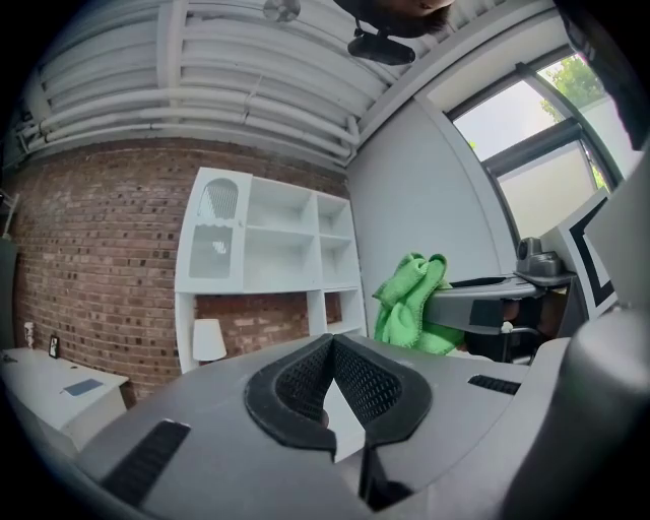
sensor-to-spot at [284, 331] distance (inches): 38.5
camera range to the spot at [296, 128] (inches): 43.0
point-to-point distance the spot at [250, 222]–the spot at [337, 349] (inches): 41.0
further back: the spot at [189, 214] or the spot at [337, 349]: spot at [189, 214]
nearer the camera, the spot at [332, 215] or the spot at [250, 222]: spot at [250, 222]
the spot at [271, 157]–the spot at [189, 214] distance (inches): 39.1
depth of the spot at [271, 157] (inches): 48.1
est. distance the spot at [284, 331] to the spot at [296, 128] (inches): 65.1
